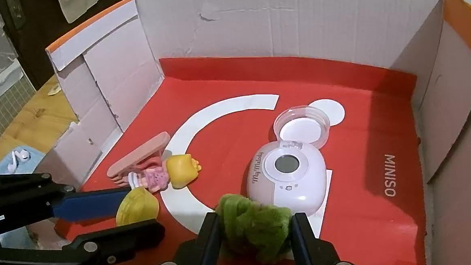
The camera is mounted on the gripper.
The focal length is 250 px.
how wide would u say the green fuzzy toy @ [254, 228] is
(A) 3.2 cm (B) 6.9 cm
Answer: A
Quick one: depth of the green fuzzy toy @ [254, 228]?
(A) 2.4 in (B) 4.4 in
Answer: B
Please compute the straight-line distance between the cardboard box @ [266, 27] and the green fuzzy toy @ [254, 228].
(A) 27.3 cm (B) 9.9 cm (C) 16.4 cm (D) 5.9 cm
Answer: C
